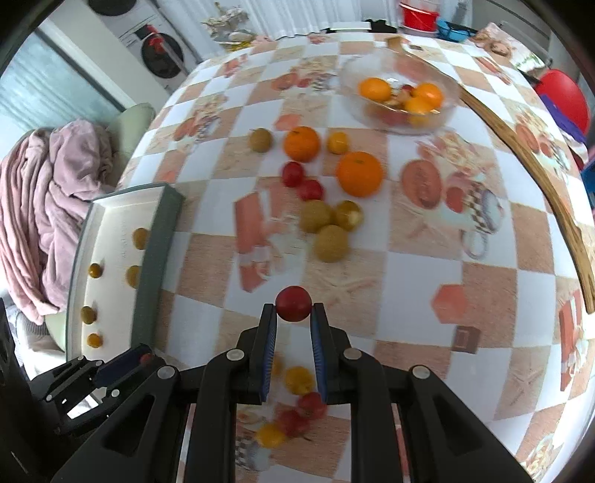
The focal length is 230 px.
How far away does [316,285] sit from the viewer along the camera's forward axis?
0.173 metres

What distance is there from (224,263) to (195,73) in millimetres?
492

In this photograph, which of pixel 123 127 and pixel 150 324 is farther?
pixel 123 127

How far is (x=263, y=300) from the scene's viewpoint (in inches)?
7.14

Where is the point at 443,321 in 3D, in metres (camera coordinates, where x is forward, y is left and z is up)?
(0.136, -0.111, -0.050)

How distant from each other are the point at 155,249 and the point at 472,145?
34.9 cm

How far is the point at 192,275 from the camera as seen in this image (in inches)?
8.24

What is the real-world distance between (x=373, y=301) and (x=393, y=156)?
0.437ft

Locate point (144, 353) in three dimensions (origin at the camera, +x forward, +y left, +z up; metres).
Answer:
(0.143, 0.119, -0.080)

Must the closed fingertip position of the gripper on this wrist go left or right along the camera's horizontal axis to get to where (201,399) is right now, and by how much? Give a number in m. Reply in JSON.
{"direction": "left", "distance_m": 0.028}

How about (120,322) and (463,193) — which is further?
(120,322)

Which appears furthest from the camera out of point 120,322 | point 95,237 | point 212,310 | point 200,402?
point 95,237

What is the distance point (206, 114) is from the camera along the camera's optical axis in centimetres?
29.3

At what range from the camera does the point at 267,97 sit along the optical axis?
0.262 metres

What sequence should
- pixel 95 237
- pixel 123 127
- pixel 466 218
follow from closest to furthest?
1. pixel 466 218
2. pixel 95 237
3. pixel 123 127

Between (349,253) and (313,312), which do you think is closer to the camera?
(313,312)

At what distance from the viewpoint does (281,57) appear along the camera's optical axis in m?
0.297

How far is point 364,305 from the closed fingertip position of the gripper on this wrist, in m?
0.059

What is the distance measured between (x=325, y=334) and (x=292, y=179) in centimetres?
14.1

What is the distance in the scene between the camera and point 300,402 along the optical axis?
0.135 m

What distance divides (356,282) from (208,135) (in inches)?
10.55

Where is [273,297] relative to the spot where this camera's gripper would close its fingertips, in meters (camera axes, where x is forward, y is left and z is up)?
(0.050, 0.016, 0.002)

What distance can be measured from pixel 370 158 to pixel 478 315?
149mm

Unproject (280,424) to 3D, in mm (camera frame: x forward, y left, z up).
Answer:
(135, 8, -127)

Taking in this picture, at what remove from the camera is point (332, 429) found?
0.135 metres

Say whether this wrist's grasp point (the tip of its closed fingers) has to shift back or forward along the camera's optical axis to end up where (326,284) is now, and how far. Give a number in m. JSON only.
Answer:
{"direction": "forward", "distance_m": 0.042}

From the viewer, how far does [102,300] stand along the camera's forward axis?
0.239 m
